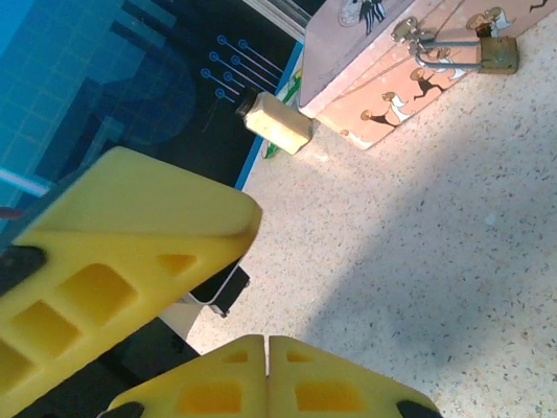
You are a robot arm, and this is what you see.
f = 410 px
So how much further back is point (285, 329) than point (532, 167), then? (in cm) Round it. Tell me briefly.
Approximately 14 centimeters.
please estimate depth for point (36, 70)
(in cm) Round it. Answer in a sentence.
I'd estimate 61 centimeters.
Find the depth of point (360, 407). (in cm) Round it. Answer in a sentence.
That's 6 centimeters.
